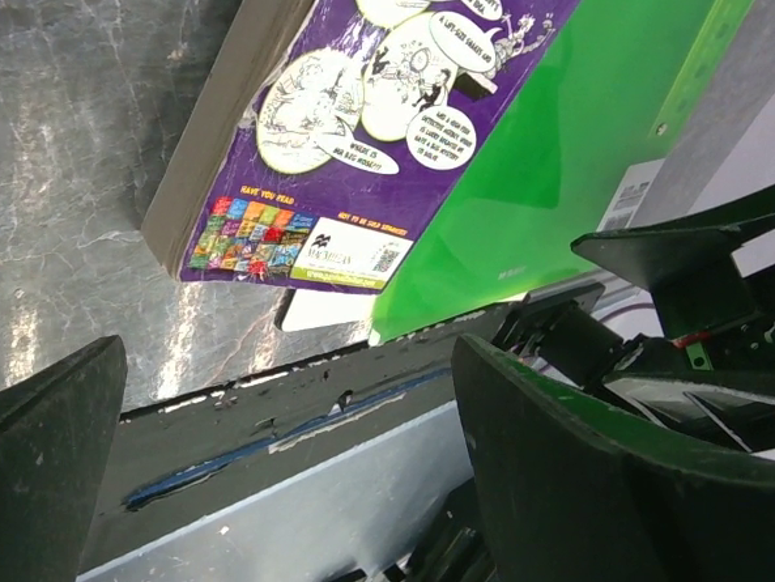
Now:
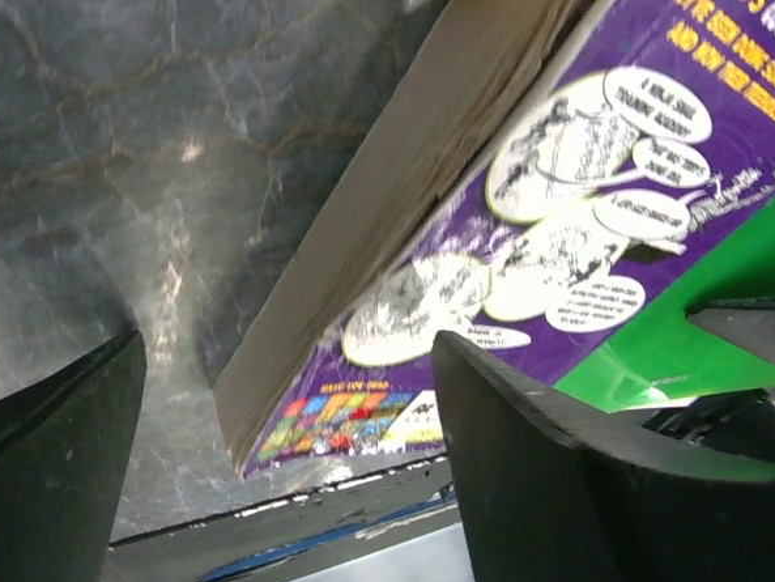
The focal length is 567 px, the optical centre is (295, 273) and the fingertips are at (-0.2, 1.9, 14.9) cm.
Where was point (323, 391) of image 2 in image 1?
[243, 193]
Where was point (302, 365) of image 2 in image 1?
[227, 148]
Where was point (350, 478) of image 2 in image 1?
[261, 371]
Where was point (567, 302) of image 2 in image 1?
[421, 130]
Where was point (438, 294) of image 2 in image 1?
[326, 96]
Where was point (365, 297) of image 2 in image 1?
[273, 78]
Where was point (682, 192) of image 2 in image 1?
[487, 25]
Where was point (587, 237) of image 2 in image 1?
[428, 55]
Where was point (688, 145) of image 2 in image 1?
out of view
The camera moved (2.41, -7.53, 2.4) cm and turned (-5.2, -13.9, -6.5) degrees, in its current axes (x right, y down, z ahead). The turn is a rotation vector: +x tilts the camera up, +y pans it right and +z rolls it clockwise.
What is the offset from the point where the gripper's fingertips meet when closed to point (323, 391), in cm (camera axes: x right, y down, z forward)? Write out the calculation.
Match in image 1: (243, 193)
Lens distortion: small
Without the rotation = (243, 193) rotated by (5.2, 13.9, 6.5) degrees = (394, 141)
Shift in y = 141 - 391 = -250 px
Pixels from centre = 141 - 273 = -132 px
Depth = (focal length * move down - pixels from centre * move ahead) / shift = (567 * (-7.53) - (-132) * 2.4) / (-250) = (-4269.51 - (-316.8)) / (-250) = -3952.71 / (-250) = 15.8 cm
Right of the camera = (x - centre x) * depth / focal length = (323 - 295) * 15.8 / 567 = 0.8 cm
Down from the camera = (y - centre y) * depth / focal length = (391 - 273) * 15.8 / 567 = 3.3 cm
Offset = (right, down, depth) - fingertips = (0.8, 3.3, 15.8) - (-0.2, 1.9, 14.9) = (1.0, 1.4, 0.9) cm
Is that point where the fingertips would close? maybe
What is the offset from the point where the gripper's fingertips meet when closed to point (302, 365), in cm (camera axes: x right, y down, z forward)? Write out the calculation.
Match in image 1: (227, 148)
Lens distortion: small
Without the rotation = (227, 148) rotated by (5.2, 13.9, 6.5) degrees = (383, 93)
Shift in y = 93 - 365 = -272 px
Pixels from centre = 93 - 273 = -180 px
Depth = (focal length * move down - pixels from centre * move ahead) / shift = (567 * (-7.53) - (-180) * 2.4) / (-272) = (-4269.51 - (-432)) / (-272) = -3837.51 / (-272) = 14.1 cm
Right of the camera = (x - centre x) * depth / focal length = (302 - 295) * 14.1 / 567 = 0.2 cm
Down from the camera = (y - centre y) * depth / focal length = (365 - 273) * 14.1 / 567 = 2.3 cm
Offset = (right, down, depth) - fingertips = (0.2, 2.3, 14.1) - (-0.2, 1.9, 14.9) = (0.4, 0.4, -0.8) cm
Is that point where the fingertips would close? yes
